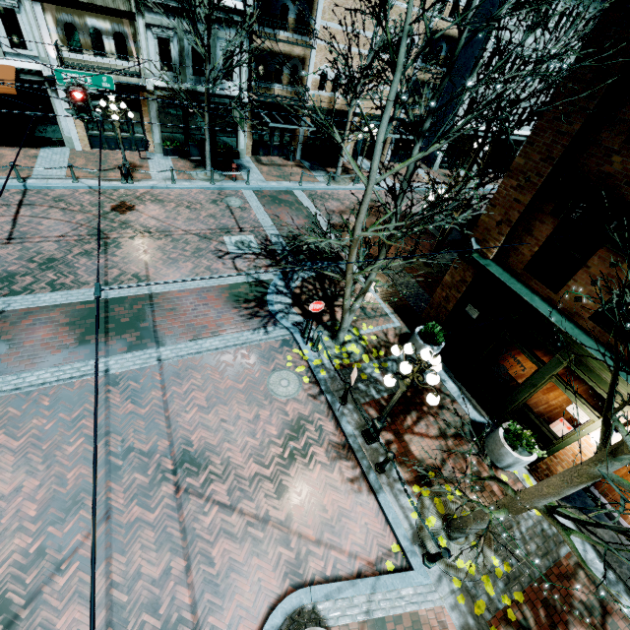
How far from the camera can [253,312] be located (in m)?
11.2

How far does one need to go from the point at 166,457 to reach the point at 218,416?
1447 millimetres

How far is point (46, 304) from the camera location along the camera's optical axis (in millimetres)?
9773

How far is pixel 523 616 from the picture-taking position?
6402mm

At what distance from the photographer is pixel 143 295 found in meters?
10.8

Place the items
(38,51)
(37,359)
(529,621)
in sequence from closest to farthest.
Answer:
(529,621)
(37,359)
(38,51)

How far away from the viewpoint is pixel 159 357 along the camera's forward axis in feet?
30.2

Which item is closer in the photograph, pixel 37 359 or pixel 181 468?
pixel 181 468

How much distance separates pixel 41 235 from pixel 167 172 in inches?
302

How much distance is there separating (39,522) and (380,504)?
7.01 metres

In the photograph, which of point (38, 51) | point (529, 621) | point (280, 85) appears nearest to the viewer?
point (529, 621)

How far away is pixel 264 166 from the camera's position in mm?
20828

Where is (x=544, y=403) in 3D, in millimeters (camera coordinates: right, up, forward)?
(7707, -2954, 10562)

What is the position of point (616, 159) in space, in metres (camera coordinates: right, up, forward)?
(5.88, 3.02, 6.14)

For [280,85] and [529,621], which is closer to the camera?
[529,621]

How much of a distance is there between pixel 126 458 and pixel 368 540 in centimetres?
574

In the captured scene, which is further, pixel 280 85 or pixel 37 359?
pixel 280 85

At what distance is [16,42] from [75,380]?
16.8 meters

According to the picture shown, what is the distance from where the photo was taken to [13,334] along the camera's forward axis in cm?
884

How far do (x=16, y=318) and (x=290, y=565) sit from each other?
1005 cm

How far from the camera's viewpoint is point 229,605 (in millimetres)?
5781

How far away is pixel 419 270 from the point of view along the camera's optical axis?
15180 millimetres

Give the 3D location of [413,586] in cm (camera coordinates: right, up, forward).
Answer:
(201, -550, 639)
